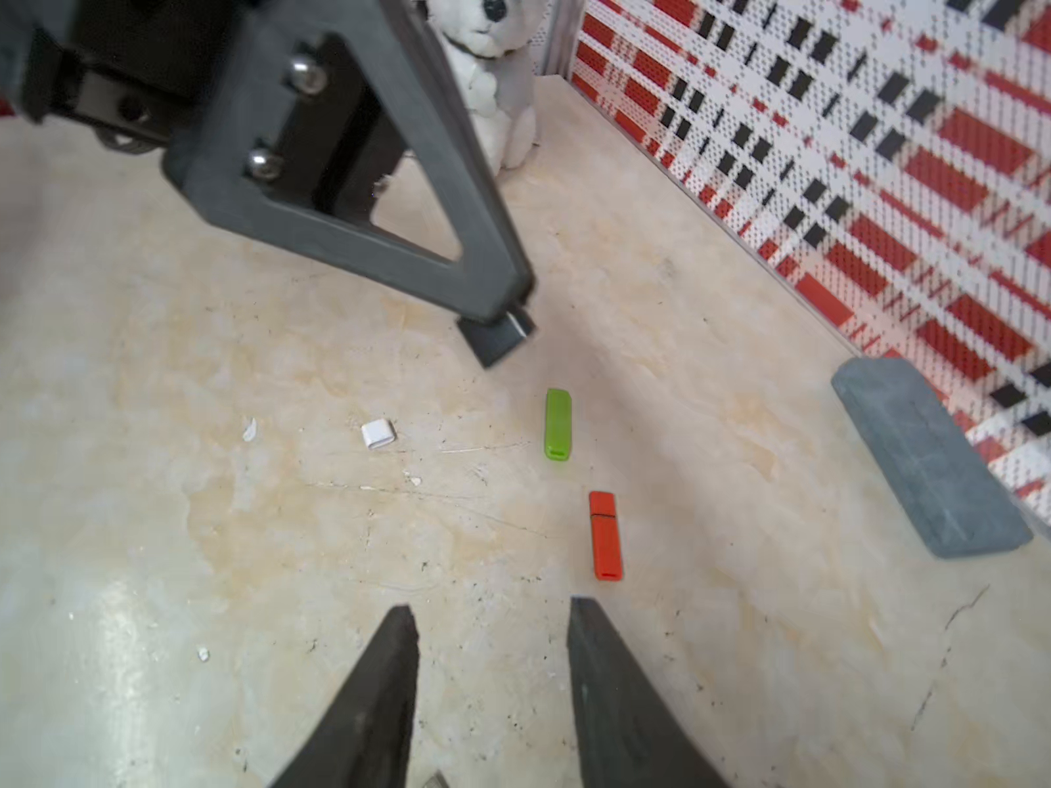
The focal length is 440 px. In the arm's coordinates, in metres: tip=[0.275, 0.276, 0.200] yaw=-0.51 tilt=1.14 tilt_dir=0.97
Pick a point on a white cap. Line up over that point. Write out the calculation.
White cap: pixel (376, 433)
Where the gripper would land: (425, 710)
Gap right in the picture ≈ -0.049 m
Gap up in the picture ≈ 0.150 m
Picture right, in the arm's axes = (cos(yaw), sin(yaw)) = (cos(-0.51), sin(-0.51)) = (0.873, -0.488)
Picture up, in the arm's axes = (-sin(yaw), cos(yaw)) = (0.488, 0.873)
Move = gap right × picture right + gap up × picture up = -0.049 × (0.873, -0.488) + 0.150 × (0.488, 0.873) = (0.030, 0.155) m
New position = tip + move = (0.275, 0.276) + (0.030, 0.155) = (0.305, 0.431) m
Length of the move = √(0.030² + 0.155²) = 0.158 m
Lined up to begin with (within 0.02 m)? 0.158 ≥ 0.02, so no
